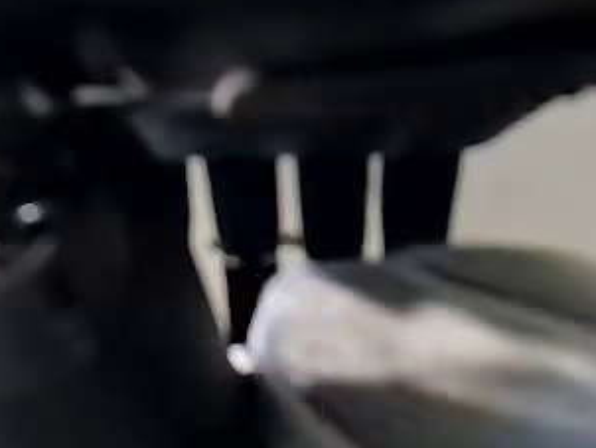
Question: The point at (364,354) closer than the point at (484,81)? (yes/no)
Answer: No

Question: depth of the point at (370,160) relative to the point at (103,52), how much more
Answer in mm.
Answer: 63

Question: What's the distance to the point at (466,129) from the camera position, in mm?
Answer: 76

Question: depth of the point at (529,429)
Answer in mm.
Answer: 82

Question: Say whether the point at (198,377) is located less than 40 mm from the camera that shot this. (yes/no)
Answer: No

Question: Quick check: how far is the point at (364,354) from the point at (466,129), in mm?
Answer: 39

